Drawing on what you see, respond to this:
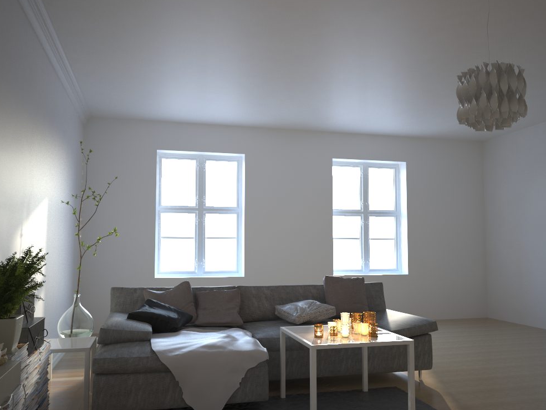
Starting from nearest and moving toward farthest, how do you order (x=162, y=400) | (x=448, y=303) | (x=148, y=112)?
(x=162, y=400)
(x=148, y=112)
(x=448, y=303)

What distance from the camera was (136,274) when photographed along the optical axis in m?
6.43

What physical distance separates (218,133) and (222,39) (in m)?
2.84

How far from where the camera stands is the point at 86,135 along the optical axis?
21.1 feet

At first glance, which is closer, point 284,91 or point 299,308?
point 299,308

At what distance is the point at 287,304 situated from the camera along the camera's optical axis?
4.31 meters

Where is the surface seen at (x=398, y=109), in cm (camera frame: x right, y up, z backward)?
(155, 118, -608)

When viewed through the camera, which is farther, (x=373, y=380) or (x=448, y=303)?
(x=448, y=303)

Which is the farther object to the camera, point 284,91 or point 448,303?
point 448,303

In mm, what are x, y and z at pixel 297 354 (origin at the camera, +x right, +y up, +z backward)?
(188, -1130, -3689)

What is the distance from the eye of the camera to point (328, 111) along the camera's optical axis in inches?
243

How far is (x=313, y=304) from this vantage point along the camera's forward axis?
13.9 feet

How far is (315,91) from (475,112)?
2955 mm

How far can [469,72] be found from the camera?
2670 millimetres

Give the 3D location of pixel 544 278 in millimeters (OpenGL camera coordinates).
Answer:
(3657, -987, -6587)

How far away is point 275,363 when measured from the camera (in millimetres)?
3642

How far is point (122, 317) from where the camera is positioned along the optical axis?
3697 millimetres

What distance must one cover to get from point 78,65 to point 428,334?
3945 millimetres

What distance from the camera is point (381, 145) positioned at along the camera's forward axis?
746 cm

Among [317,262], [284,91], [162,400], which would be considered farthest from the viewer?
[317,262]

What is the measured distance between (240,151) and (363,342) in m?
4.37

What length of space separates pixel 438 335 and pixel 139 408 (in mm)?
4215

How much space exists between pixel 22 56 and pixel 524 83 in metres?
3.14
